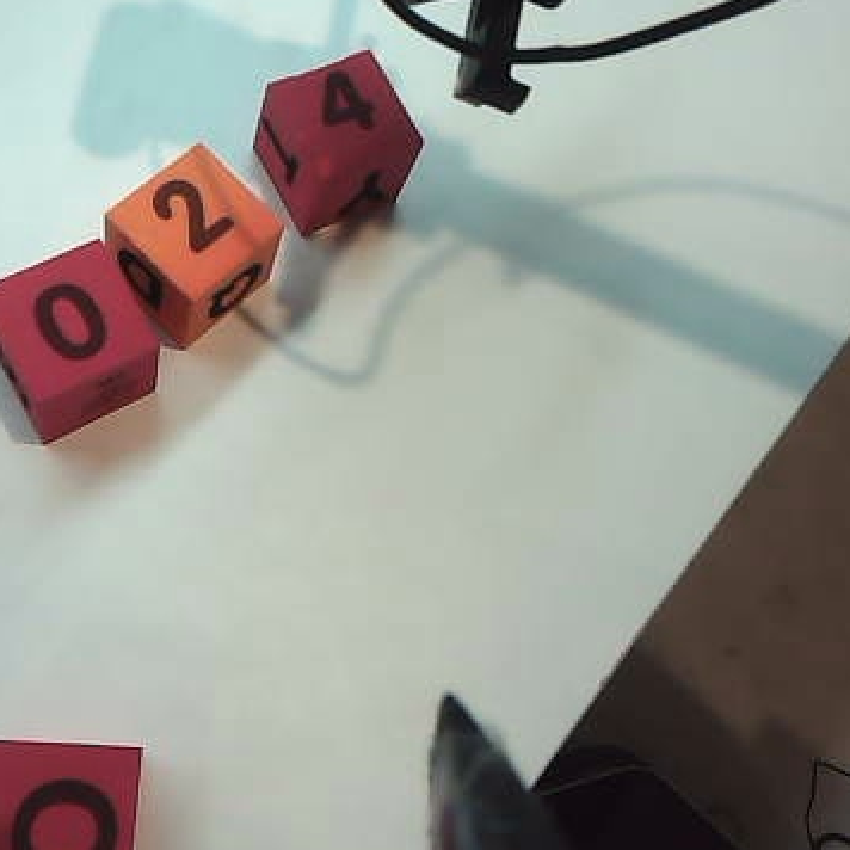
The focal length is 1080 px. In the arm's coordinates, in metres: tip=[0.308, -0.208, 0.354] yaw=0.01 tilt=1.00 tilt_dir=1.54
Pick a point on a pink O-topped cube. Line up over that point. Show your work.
Pink O-topped cube: pixel (58, 812)
Spot straight below the gripper: (178, 843)
Offset right in the image: about -0.037 m
Offset up in the image: about 0.006 m
Image right, in the arm's axes = (cos(yaw), sin(yaw)) = (cos(0.01), sin(0.01)) = (1.000, 0.010)
Image up, in the arm's axes = (-sin(yaw), cos(yaw)) = (-0.010, 1.000)
Move = offset right * image right + offset up * image up = -0.037 * (1.000, 0.010) + 0.006 * (-0.010, 1.000) = (-0.037, 0.006) m
Goal = tip + move = (0.308, -0.208) + (-0.037, 0.006) = (0.271, -0.202) m
Length of the move = sqrt((-0.037)^2 + 0.006^2) = 0.037 m
Lined up before moving (within 0.02 m)? 0.037 >= 0.02, so no
